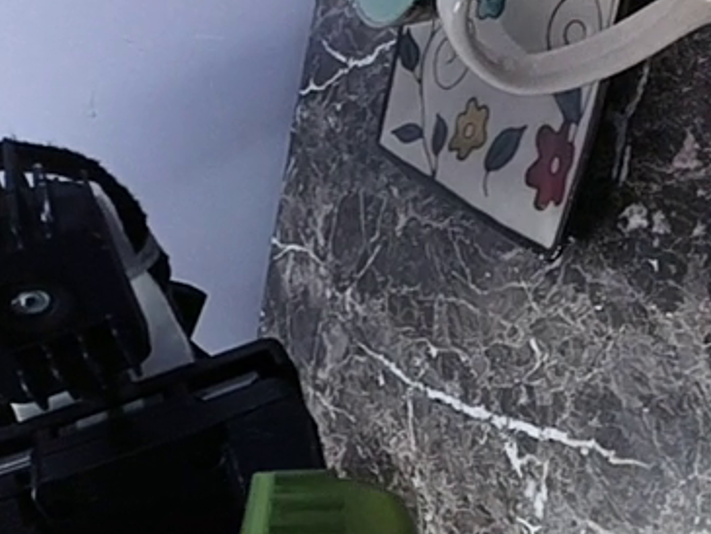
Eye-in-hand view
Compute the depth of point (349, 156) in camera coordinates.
around 0.543 meters

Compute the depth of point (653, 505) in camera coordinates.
around 0.229 meters

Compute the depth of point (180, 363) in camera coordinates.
around 0.193 meters

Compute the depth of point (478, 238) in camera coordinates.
around 0.361 meters

